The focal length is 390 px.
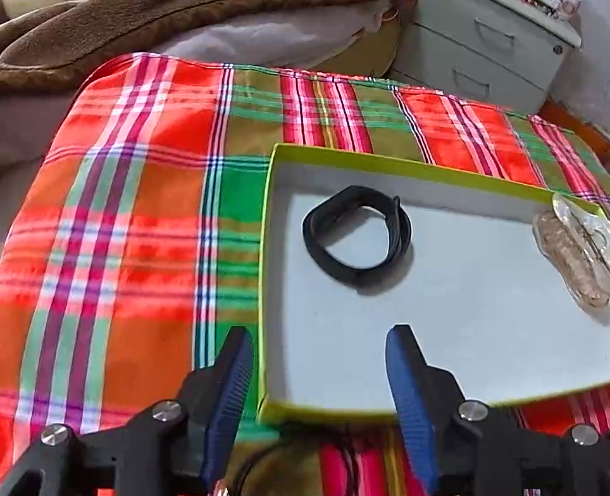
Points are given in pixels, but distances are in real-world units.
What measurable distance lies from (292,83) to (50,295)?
10.18 inches

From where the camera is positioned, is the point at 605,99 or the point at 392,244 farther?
the point at 605,99

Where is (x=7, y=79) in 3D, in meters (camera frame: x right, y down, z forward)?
(-0.276, -0.151, 0.256)

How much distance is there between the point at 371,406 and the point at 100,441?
0.126 meters

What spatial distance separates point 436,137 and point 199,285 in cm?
23.3

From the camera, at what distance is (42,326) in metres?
0.154

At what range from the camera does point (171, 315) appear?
0.578 feet

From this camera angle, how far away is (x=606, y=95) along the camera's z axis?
0.952m

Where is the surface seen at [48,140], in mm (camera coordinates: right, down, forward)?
(-270, -109, 332)

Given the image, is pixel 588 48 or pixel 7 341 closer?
pixel 7 341

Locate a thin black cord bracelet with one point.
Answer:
(289,488)

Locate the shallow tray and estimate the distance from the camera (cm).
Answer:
(460, 306), 21.0 cm

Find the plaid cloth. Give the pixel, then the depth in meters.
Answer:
[121, 212], 0.204 meters

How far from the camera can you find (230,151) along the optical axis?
252 mm

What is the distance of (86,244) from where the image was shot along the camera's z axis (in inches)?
7.35

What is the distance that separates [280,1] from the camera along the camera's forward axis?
0.474m

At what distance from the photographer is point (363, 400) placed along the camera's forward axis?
0.553 ft

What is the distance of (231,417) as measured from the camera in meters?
0.090

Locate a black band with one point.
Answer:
[357, 244]

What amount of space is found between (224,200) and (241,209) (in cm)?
1.2

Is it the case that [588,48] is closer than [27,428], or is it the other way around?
[27,428]
